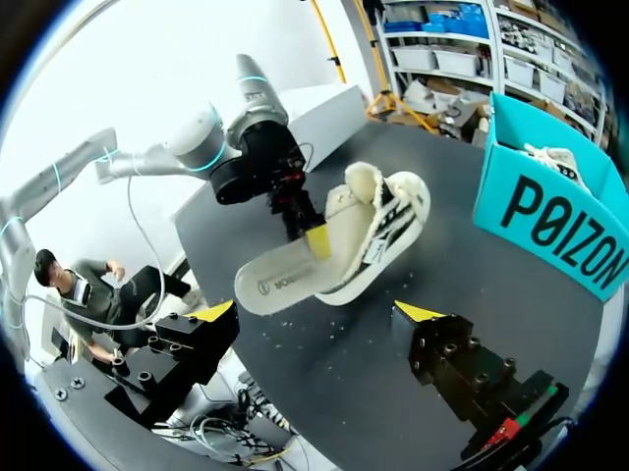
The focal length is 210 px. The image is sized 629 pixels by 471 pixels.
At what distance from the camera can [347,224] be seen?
0.868ft

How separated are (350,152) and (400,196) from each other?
0.979 ft

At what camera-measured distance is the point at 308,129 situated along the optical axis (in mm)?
448

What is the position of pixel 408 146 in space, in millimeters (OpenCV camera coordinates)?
(232, -219, 452)

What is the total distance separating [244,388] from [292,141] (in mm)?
1069

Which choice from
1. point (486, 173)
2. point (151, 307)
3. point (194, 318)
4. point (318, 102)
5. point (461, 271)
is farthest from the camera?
point (151, 307)

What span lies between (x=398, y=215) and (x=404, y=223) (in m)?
0.02

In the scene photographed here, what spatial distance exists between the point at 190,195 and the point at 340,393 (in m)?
1.29

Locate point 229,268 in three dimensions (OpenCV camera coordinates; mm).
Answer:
(-179, 72, 400)

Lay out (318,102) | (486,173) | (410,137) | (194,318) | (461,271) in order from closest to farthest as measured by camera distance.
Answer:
(194,318) < (486,173) < (461,271) < (410,137) < (318,102)

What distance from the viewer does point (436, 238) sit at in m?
0.29

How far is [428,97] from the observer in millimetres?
1736

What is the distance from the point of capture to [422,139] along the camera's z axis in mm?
453

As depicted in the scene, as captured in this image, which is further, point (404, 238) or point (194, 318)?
point (404, 238)

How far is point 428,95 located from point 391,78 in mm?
466

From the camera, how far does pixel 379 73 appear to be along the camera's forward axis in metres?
1.61

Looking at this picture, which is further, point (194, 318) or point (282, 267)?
point (282, 267)

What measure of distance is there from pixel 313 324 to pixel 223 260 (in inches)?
10.03

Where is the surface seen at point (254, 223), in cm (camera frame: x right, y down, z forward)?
(-14.1, -2.4, 46.0)

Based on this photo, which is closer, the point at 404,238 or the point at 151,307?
the point at 404,238

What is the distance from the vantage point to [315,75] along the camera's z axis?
1590 millimetres

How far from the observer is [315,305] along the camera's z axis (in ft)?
0.97

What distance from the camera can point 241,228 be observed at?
465mm
